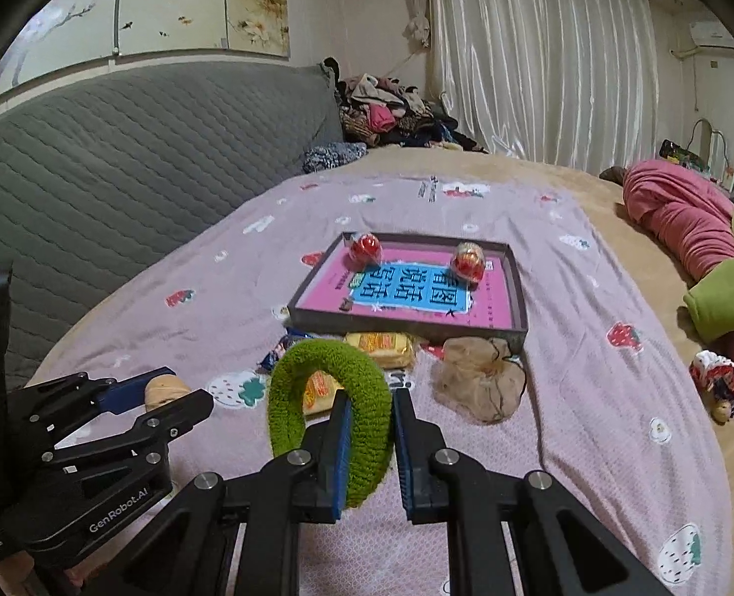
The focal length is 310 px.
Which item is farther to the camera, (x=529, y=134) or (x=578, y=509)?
(x=529, y=134)

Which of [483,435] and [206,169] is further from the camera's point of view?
[206,169]

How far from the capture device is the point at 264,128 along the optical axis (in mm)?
1028

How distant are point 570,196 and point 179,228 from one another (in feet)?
3.90

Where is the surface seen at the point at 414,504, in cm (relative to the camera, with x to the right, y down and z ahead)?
(1.1, 4.8, 5.9)

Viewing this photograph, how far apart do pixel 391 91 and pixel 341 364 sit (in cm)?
221.7

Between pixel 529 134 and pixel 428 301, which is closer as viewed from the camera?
pixel 428 301

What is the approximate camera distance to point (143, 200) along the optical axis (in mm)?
597

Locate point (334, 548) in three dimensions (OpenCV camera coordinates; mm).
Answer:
(-25, 181, 165)

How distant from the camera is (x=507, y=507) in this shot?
0.06m

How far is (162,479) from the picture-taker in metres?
0.09

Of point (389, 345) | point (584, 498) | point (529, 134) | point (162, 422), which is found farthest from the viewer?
point (529, 134)

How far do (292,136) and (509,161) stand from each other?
1040 millimetres

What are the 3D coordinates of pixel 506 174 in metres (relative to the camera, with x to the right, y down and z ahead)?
(0.542, -0.497, 1.044)

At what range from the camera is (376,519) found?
0.18 metres

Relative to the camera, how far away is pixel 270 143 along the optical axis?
1.07 meters

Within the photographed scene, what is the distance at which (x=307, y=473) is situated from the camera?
0.07 metres

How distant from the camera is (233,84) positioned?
84.8 cm

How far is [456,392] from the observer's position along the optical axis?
26.4cm

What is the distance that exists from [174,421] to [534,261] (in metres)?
0.55

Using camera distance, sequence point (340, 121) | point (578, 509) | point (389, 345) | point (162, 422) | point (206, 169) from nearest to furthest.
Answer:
1. point (578, 509)
2. point (162, 422)
3. point (389, 345)
4. point (206, 169)
5. point (340, 121)

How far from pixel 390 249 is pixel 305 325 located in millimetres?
231

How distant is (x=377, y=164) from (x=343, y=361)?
127.4cm
